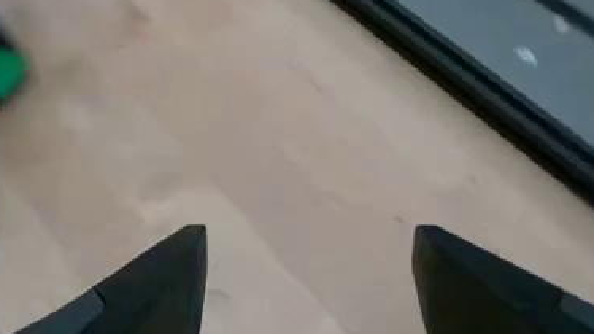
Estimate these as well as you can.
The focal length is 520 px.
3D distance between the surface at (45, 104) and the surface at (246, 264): 17.6 cm
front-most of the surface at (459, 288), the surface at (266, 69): the surface at (459, 288)
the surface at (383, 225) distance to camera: 29.9 cm
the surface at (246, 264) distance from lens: 28.5 cm
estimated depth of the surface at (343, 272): 28.5 cm
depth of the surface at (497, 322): 7.6 cm
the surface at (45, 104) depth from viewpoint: 33.1 cm
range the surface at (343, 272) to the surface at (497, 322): 21.2 cm
